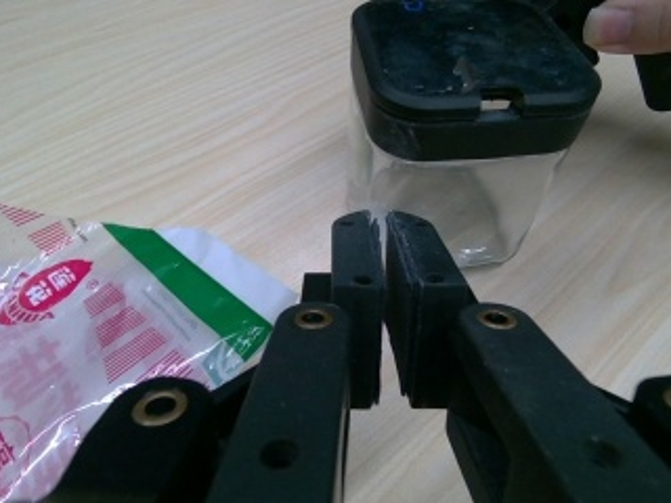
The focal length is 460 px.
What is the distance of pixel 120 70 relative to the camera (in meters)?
0.304

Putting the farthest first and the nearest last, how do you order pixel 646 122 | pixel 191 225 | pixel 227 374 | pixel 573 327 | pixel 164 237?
1. pixel 646 122
2. pixel 191 225
3. pixel 573 327
4. pixel 164 237
5. pixel 227 374

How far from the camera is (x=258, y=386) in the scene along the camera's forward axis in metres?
0.061

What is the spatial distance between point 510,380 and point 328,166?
197mm

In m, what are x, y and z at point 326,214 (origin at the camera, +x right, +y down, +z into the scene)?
(-0.004, -0.018, 0.223)

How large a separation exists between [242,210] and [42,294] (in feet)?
0.322

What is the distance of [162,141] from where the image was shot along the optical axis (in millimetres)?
258

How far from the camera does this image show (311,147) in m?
0.255

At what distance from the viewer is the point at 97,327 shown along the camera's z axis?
13.3cm

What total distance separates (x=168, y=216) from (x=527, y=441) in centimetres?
20.3

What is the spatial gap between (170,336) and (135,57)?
260 millimetres

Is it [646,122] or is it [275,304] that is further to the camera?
[646,122]

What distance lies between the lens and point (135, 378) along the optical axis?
12.0 cm

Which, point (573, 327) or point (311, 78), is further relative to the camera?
point (311, 78)

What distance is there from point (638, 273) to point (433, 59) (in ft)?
0.460

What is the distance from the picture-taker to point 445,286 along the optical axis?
3.13 inches

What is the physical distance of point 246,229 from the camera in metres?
0.217

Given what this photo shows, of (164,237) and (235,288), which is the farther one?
(164,237)

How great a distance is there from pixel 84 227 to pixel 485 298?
159mm

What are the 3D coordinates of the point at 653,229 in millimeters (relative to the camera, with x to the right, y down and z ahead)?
(156, -11, 217)

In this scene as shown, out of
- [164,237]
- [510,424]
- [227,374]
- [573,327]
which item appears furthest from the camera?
[573,327]

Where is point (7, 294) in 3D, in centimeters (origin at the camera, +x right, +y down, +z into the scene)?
(-10.5, 1.4, 14.7)

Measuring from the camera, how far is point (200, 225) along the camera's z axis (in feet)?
0.718
